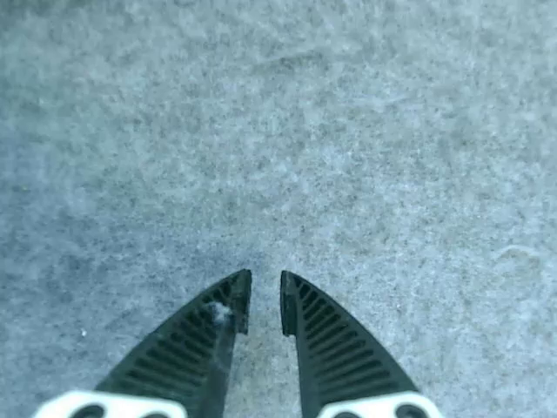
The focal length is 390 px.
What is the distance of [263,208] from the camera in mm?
156

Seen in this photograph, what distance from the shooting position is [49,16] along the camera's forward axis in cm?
15.4

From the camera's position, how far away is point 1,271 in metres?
0.139

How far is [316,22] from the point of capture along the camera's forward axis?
0.576 ft

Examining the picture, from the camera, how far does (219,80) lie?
6.44 inches

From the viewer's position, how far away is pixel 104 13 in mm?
158
